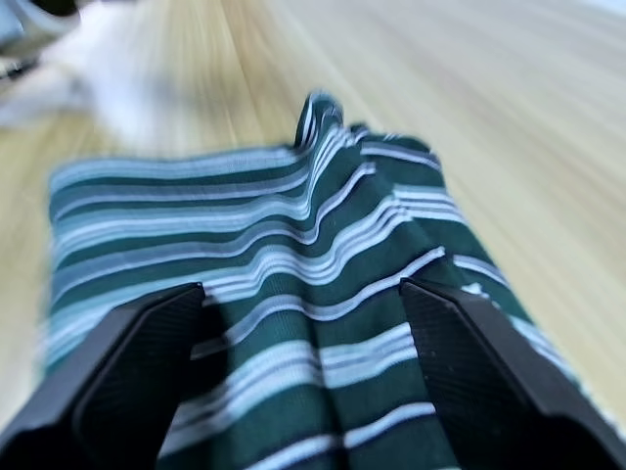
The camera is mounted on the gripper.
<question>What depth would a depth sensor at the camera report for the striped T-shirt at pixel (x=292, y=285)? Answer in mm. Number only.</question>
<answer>112</answer>
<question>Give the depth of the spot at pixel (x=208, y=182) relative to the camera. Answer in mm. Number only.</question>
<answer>152</answer>
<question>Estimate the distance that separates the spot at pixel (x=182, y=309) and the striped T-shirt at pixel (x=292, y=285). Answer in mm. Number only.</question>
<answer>41</answer>
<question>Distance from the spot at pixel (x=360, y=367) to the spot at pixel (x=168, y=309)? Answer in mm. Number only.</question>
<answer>59</answer>
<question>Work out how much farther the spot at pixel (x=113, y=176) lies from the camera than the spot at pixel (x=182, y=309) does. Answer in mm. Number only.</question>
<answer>58</answer>
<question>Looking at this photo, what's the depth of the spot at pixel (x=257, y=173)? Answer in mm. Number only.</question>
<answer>157</answer>
